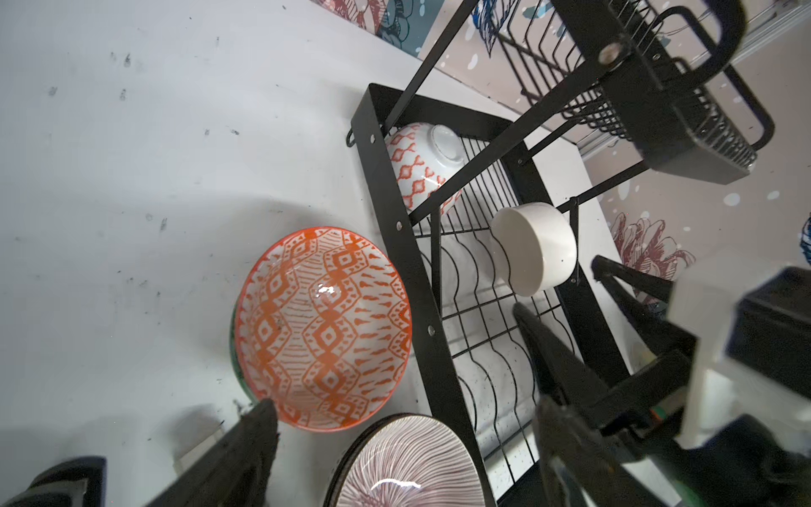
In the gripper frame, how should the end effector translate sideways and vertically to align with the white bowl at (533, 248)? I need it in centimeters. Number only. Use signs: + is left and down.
-15.3, 6.1
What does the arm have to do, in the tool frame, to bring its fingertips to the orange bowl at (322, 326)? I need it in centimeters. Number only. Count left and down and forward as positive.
6.1, 6.2, 11.1
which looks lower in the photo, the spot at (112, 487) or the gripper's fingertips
the spot at (112, 487)
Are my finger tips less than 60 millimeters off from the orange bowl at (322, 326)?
no
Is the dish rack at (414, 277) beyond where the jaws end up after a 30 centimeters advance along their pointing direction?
no
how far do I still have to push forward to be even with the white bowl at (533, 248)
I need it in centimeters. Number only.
23.0
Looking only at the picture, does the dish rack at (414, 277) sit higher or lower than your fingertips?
higher
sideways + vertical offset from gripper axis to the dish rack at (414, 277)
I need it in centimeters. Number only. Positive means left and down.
-1.3, 5.4
